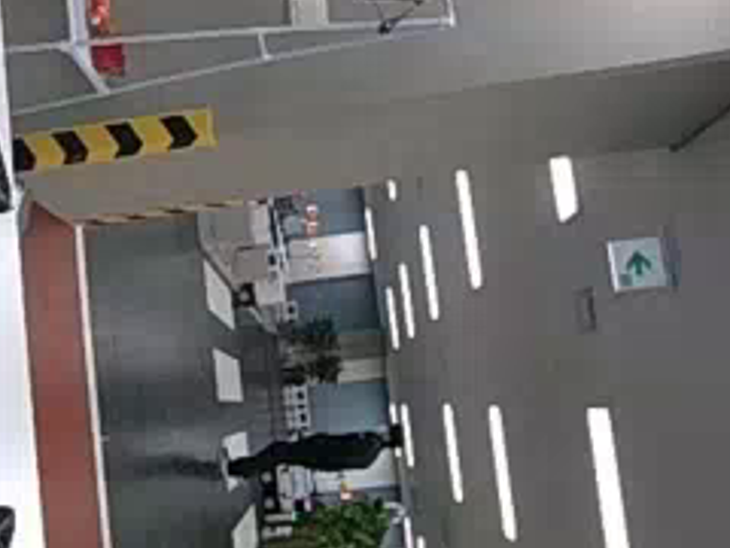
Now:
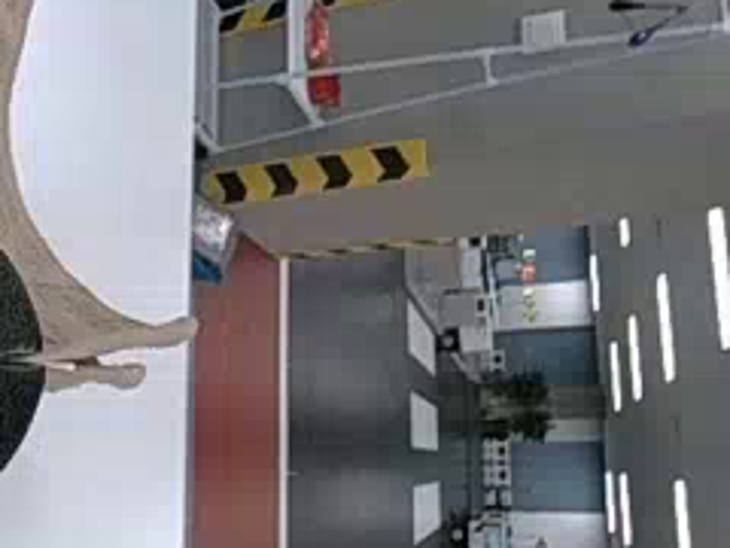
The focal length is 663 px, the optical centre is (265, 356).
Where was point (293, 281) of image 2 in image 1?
[89, 248]
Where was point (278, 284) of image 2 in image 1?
[74, 252]
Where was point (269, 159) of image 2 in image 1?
[57, 127]
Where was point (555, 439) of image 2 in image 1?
[345, 380]
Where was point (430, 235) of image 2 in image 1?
[221, 200]
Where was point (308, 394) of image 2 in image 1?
[114, 359]
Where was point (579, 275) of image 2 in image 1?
[357, 227]
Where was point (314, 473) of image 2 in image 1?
[127, 436]
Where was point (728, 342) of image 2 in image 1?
[476, 283]
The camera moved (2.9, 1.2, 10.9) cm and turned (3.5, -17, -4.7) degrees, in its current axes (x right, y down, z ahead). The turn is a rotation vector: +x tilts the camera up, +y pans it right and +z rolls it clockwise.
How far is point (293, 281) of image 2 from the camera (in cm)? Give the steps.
Same point in image 1: (89, 248)
Lens distortion: small
With the camera's turn undone = (89, 248) rotated by (-3.5, 17, 4.7) degrees = (297, 287)
Parallax in y = 287 - 281 = 6 px, too small to triangulate
Depth by eye ~ 357.3 cm
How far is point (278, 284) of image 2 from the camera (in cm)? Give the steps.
Same point in image 1: (74, 252)
Lens distortion: small
With the camera's turn undone = (74, 252) rotated by (-3.5, 17, 4.7) degrees = (283, 290)
Parallax in y = 290 - 284 = 6 px, too small to triangulate
Depth by eye ~ 332.4 cm
